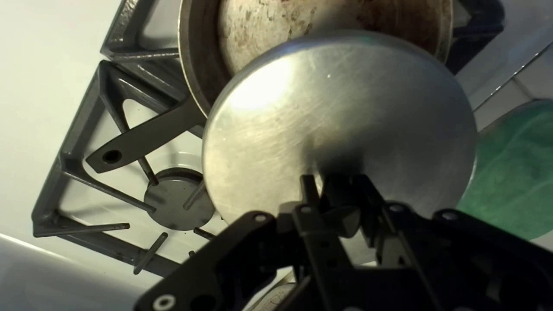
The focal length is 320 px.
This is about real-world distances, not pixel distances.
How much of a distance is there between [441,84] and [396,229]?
0.248 feet

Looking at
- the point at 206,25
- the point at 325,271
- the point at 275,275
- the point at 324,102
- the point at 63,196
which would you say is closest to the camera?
the point at 325,271

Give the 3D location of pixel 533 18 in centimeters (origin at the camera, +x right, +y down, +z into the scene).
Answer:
(21.4, -11.7, 26.8)

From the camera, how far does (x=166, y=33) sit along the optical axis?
276 mm

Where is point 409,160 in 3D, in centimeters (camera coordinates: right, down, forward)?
(6.8, 0.1, 16.5)

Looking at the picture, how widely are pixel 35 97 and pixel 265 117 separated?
26.7 centimetres

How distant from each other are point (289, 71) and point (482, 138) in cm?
27.3

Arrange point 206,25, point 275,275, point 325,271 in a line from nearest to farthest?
point 325,271
point 275,275
point 206,25

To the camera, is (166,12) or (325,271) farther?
(166,12)

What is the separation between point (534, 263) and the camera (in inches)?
3.72

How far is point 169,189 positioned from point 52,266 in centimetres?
20.5

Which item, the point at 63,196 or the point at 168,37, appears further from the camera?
the point at 63,196

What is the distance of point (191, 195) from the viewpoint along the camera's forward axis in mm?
347

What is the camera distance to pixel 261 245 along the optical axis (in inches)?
4.44

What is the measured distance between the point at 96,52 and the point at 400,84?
26.0 cm

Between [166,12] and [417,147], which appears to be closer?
[417,147]

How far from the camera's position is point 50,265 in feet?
1.325

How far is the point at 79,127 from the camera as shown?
0.308 metres

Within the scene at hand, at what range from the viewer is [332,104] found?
149 millimetres

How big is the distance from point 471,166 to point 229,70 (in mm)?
181

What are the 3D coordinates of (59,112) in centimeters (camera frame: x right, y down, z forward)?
(-21.2, -4.4, 30.6)

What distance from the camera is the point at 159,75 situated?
11.09 inches

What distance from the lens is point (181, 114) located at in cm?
22.3
